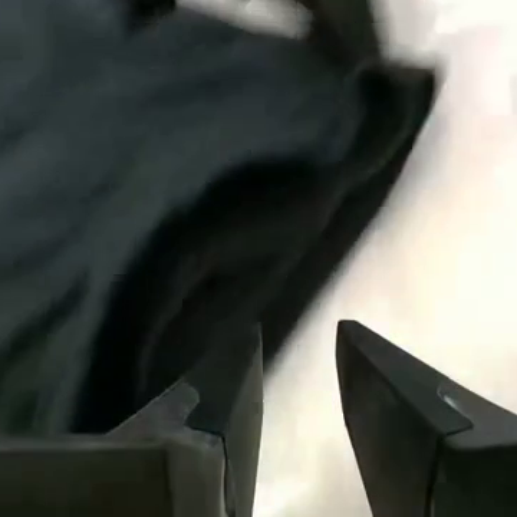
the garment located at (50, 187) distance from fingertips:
0.185 meters
